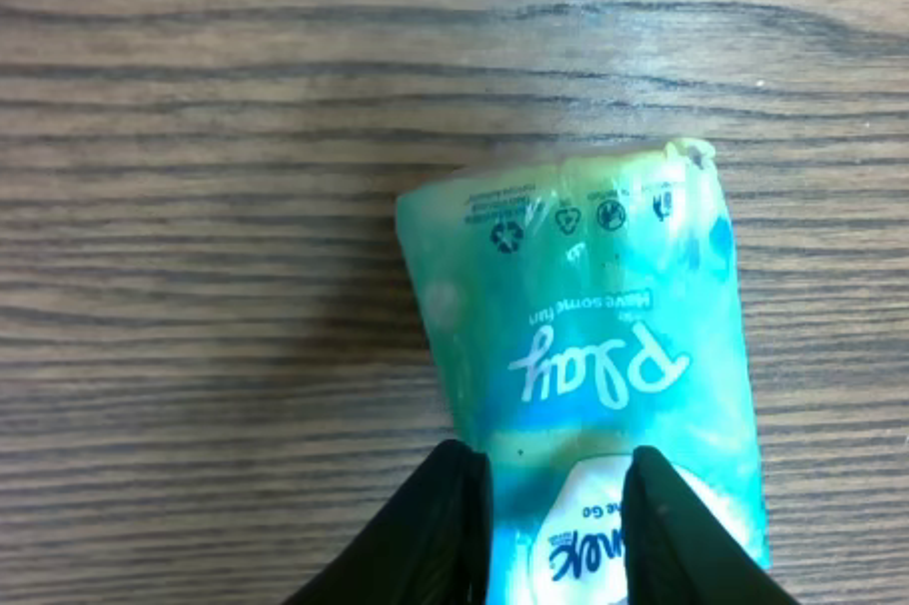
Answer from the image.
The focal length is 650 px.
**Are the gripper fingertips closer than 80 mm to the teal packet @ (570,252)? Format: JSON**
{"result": true}

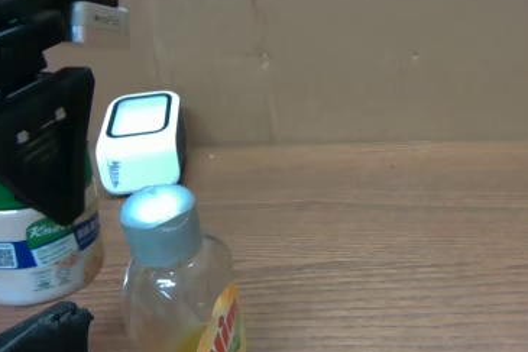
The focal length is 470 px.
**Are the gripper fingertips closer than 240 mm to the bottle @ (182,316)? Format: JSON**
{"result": true}

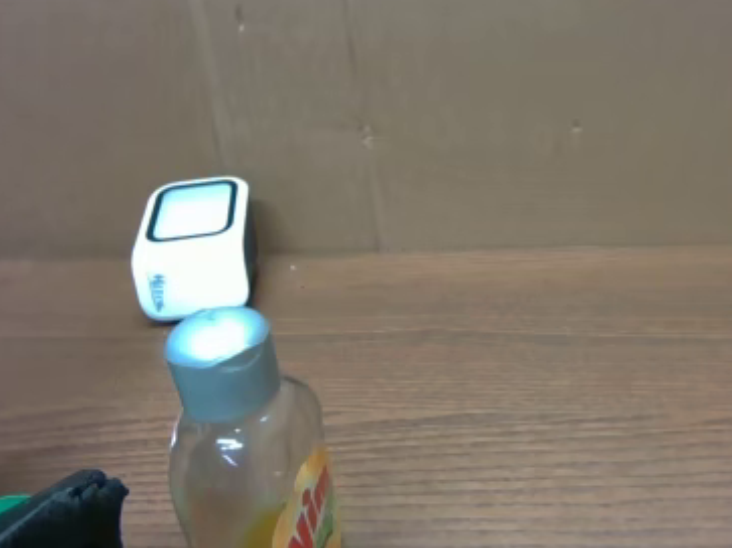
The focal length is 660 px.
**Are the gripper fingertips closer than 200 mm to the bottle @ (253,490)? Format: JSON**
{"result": true}

